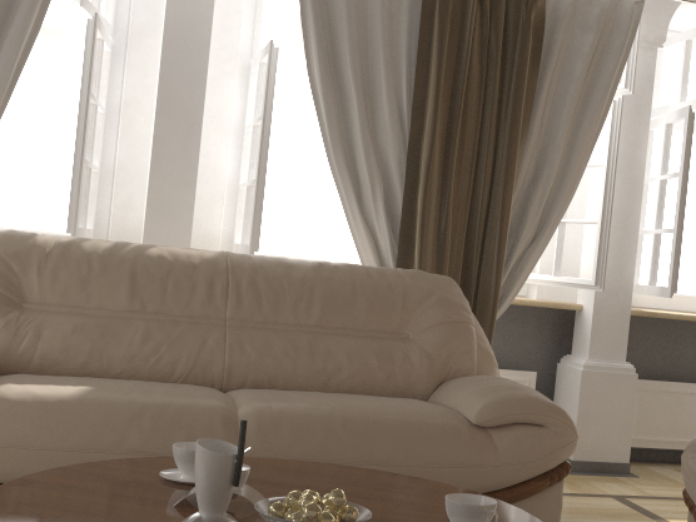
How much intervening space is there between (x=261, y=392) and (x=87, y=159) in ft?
6.11

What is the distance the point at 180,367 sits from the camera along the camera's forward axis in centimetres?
365

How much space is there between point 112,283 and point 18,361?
383 mm

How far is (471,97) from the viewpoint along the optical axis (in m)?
4.67

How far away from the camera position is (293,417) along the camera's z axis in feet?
10.6

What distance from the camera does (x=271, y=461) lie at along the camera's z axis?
2810 millimetres

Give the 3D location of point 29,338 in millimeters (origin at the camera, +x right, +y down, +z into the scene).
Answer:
(-987, 242, 3555)

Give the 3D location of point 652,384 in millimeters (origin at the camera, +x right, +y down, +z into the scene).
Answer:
(1572, 640, 5616)

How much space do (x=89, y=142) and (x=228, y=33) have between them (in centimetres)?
85

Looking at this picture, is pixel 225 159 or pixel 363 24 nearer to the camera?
pixel 363 24

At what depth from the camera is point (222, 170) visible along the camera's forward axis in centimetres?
525

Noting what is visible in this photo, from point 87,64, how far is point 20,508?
9.12ft

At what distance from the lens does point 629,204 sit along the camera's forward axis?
5290 millimetres

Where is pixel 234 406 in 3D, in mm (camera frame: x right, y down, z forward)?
(-331, 428, 3304)

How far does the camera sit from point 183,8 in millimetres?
4836

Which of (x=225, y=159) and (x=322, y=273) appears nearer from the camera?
(x=322, y=273)

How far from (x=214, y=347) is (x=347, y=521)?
1607 mm

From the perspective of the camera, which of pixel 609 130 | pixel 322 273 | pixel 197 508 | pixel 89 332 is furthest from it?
pixel 609 130

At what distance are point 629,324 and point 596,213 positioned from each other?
0.57 meters

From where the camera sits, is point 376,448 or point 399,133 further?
point 399,133

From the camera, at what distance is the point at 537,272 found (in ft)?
18.4

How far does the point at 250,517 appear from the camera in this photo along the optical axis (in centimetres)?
221

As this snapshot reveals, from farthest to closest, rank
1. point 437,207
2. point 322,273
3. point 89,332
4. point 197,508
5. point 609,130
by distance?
1. point 609,130
2. point 437,207
3. point 322,273
4. point 89,332
5. point 197,508
